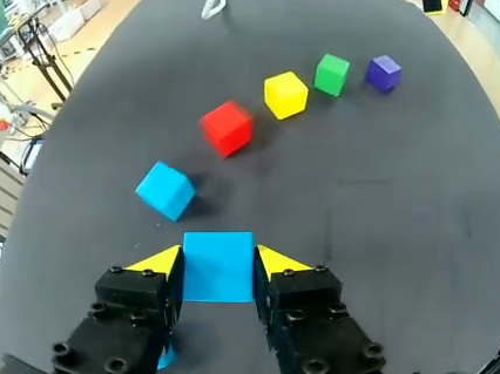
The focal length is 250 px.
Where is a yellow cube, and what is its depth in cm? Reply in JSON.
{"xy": [285, 94], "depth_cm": 21.4}
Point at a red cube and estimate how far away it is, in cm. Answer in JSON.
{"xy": [228, 126], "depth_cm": 20.0}
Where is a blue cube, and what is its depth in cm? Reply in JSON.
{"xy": [166, 190], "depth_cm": 17.5}
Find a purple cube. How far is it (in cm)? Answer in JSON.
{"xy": [385, 73], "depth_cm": 22.5}
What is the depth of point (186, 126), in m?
0.245
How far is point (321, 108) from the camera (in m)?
0.240
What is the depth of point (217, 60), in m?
0.296
